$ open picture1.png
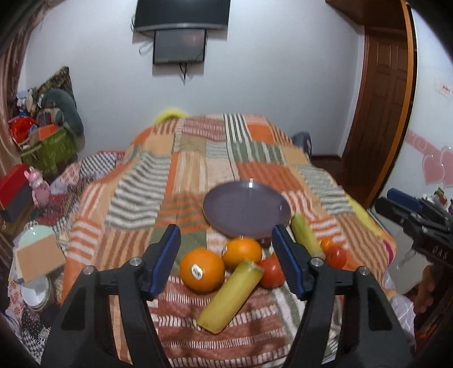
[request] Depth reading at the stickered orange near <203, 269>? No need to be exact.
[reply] 21 cm
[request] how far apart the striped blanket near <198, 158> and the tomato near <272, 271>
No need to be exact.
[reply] 40 cm
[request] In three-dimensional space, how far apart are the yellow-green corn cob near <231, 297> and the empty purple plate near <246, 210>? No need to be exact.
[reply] 22 cm
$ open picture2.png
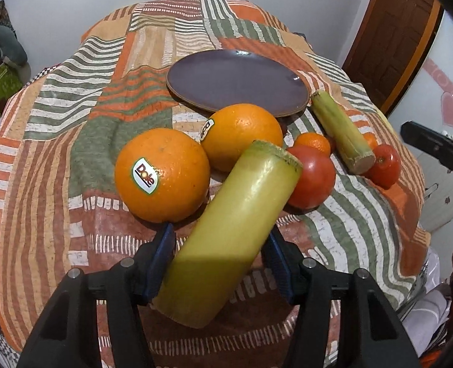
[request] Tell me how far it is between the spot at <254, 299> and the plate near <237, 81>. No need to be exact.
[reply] 25 cm
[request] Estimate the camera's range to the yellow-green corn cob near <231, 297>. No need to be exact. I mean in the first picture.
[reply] 18 cm
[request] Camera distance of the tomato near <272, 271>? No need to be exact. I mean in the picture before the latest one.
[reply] 21 cm
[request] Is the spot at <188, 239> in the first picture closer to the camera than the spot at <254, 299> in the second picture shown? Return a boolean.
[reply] False
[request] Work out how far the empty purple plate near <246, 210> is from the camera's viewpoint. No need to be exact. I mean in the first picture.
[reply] 38 cm
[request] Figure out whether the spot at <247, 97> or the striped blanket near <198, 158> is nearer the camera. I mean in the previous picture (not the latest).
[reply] The striped blanket near <198, 158>
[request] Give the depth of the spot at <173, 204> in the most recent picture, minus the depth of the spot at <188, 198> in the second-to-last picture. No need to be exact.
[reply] -28 cm
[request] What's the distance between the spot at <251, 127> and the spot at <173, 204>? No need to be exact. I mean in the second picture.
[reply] 7 cm
